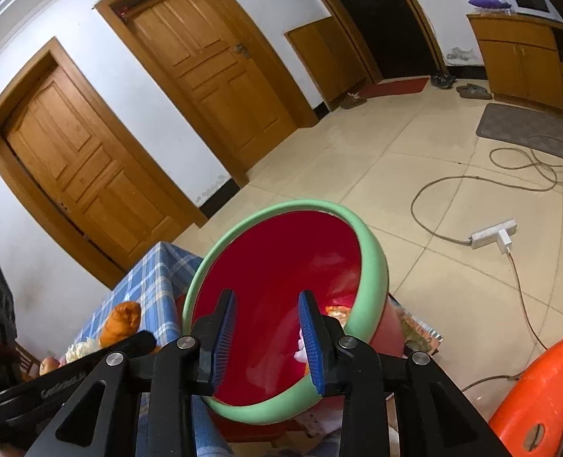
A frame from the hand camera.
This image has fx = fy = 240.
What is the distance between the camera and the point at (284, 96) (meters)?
1.99
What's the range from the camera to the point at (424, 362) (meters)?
0.06
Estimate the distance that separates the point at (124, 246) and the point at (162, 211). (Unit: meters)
0.47
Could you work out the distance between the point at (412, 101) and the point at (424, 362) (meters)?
1.97
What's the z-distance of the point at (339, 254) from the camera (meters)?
0.30
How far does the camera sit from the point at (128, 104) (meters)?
1.25
